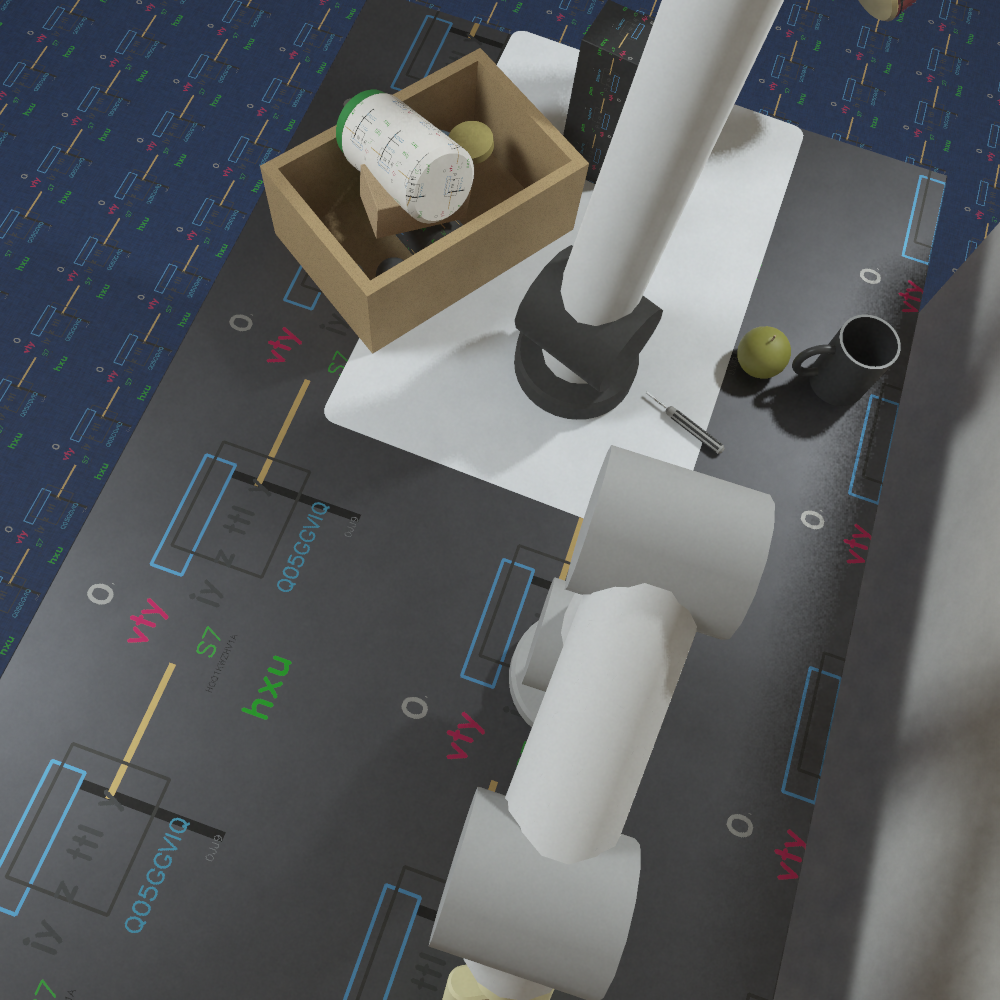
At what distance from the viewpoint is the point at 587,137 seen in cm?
116.2

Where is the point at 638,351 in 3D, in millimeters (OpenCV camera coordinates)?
(151, -162, 1061)

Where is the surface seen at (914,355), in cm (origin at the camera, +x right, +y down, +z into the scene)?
(63.5, -22.1, 149.4)

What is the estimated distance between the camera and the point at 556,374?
108.3cm

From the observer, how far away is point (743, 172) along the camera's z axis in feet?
4.104

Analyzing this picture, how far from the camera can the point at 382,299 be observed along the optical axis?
3.385 feet

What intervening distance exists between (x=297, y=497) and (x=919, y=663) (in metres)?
0.717

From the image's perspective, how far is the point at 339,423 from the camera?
108.4 cm

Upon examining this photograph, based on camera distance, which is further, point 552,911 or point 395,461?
point 395,461

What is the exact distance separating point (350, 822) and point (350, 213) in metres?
0.701

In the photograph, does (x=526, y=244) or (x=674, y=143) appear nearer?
(x=674, y=143)

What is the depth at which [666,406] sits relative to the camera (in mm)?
1114

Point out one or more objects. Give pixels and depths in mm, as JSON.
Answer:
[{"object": "screwdriver", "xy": [692, 427], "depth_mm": 1102}, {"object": "mug", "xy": [843, 371], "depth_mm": 1080}]

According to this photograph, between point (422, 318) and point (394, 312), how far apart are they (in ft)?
0.203

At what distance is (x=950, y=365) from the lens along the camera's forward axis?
1.327m

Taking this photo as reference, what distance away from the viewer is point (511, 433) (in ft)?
3.594

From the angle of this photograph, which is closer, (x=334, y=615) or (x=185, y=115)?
(x=334, y=615)

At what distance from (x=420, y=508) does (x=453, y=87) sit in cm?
49.9
